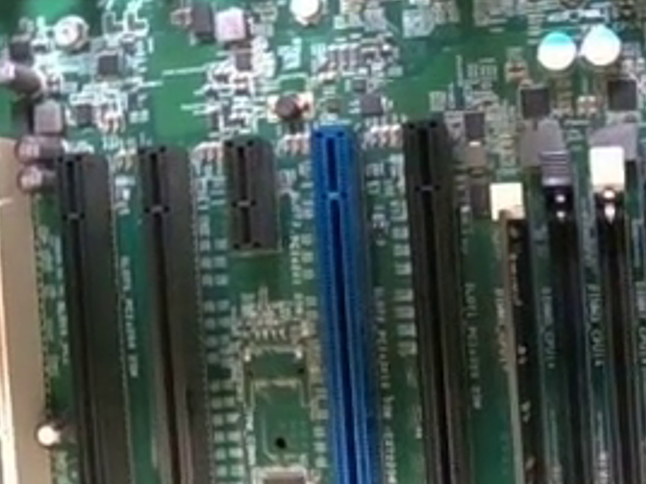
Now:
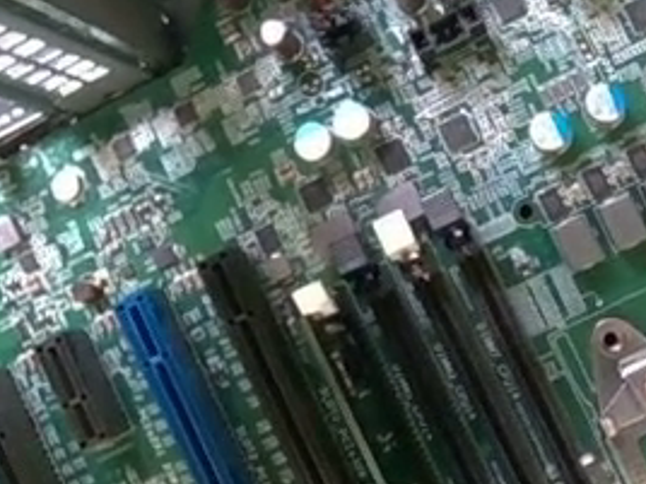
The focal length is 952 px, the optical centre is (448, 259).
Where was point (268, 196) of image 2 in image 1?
[490, 86]
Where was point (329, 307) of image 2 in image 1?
[519, 210]
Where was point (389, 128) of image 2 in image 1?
[629, 67]
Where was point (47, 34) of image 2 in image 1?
out of view
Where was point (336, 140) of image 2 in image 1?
[578, 59]
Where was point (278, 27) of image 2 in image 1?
out of view
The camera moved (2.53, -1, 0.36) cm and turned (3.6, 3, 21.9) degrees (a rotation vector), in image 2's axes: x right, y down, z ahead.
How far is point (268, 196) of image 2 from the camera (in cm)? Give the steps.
In image 1: (490, 86)
Lens distortion: small
With the camera's turn undone = (490, 86) rotated by (-3.6, -3, -21.9) degrees = (385, 152)
Parallax in x = 385 - 268 = 117 px
Pixels from centre = 385 - 448 = -63 px
Depth = (focal length * move right - pixels from centre * move ahead) / parallax = (952 * 2.53 - (-63) * 0.36) / 117 = (2408.56 - (-22.68)) / 117 = 2431.24 / 117 = 20.8 cm
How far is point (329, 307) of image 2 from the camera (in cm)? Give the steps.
In image 1: (519, 210)
Lens distortion: small
With the camera's turn undone = (519, 210) rotated by (-3.6, -3, -21.9) degrees = (458, 255)
Parallax in x = 458 - 329 = 129 px
Pixels from centre = 458 - 448 = 10 px
Depth = (focal length * move right - pixels from centre * move ahead) / parallax = (952 * 2.53 - 10 * 0.36) / 129 = (2408.56 - 3.6) / 129 = 2404.96 / 129 = 18.6 cm
